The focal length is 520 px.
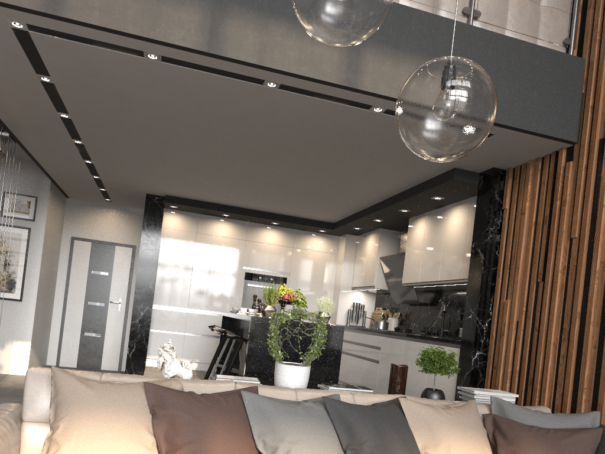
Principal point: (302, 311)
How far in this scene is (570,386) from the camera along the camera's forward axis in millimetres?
3476

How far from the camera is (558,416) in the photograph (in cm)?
286

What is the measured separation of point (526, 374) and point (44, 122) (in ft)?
15.0

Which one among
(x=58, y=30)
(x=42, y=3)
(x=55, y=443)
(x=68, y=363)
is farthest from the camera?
(x=68, y=363)

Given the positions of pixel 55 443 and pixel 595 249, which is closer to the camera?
pixel 55 443

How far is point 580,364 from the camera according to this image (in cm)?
344

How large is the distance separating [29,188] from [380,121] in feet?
17.4

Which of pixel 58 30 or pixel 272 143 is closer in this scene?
pixel 58 30

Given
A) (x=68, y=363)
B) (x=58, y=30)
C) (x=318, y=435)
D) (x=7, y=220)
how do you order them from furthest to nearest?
(x=68, y=363) → (x=7, y=220) → (x=58, y=30) → (x=318, y=435)

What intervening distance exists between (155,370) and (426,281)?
3868 mm

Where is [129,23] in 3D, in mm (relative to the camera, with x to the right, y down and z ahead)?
(-962, -1593, 2869)

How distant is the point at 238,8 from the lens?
303 cm

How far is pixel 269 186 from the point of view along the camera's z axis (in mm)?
5943

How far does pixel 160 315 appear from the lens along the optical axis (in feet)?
24.6

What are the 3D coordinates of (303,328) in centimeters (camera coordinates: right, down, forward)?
(1, 16, 481)

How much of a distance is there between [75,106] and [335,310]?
4814mm

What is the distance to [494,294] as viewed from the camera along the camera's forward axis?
4.38 m

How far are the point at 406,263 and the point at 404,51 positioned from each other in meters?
3.18

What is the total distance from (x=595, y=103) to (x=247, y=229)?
514cm

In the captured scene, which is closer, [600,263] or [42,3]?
[42,3]

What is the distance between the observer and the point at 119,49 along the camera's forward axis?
3.09 meters

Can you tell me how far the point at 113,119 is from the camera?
429cm

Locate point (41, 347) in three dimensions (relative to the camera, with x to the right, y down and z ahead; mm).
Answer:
(-3835, 537, 7585)
